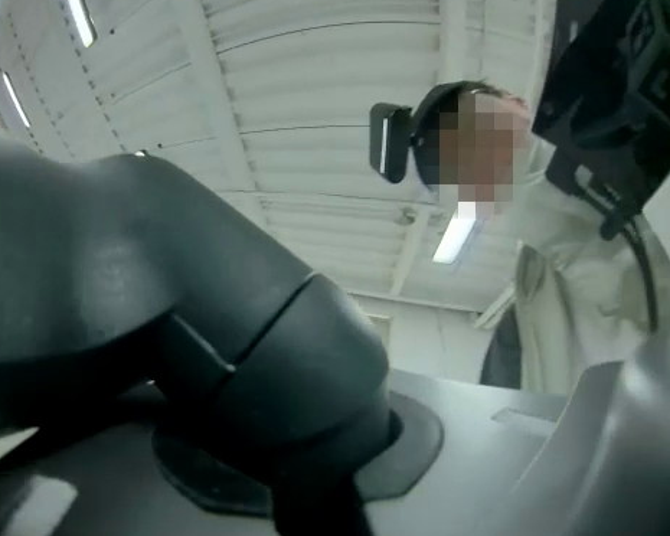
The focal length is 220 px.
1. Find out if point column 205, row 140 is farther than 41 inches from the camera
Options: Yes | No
Yes
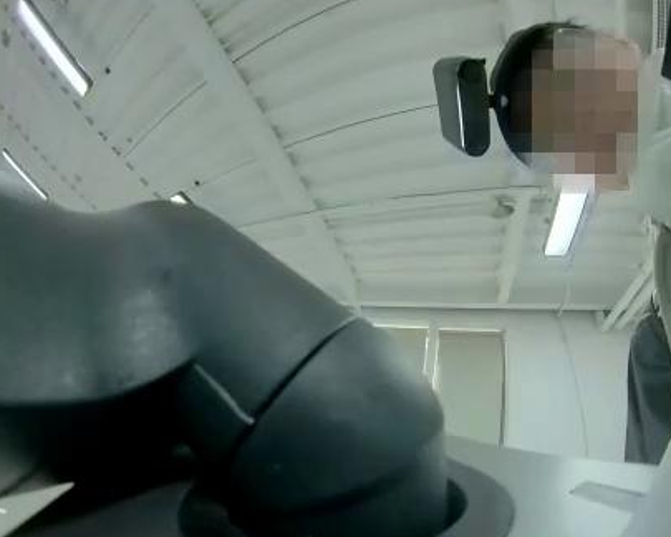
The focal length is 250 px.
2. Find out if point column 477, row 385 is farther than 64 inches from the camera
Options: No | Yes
Yes
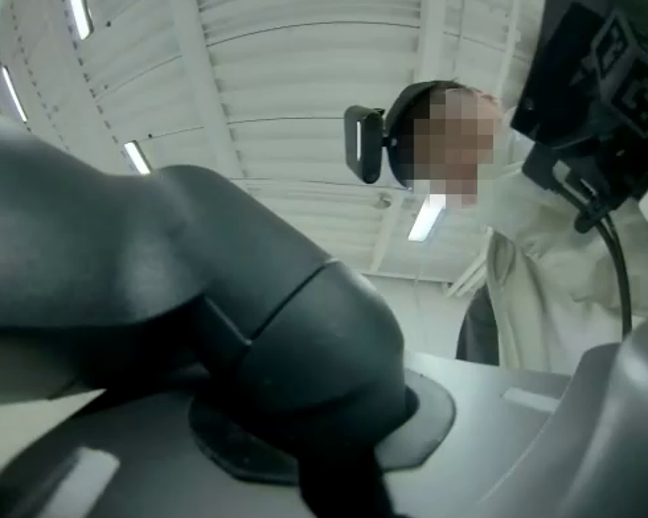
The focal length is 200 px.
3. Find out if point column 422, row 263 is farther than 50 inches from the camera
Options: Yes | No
Yes
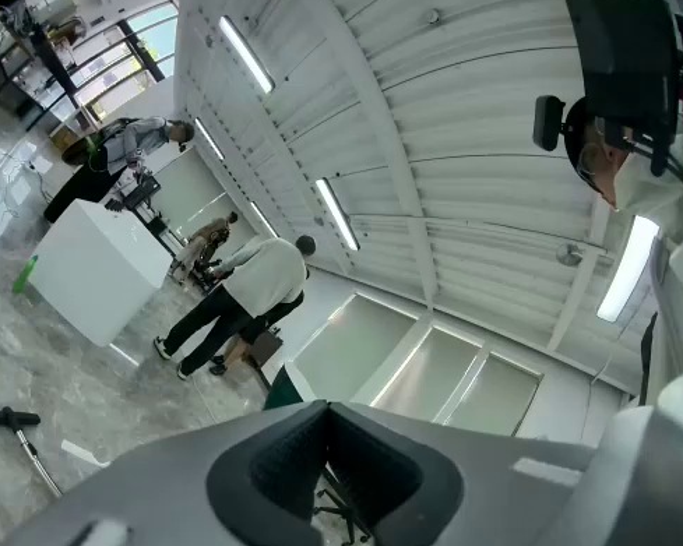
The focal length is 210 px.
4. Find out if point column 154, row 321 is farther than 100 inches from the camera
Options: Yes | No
No
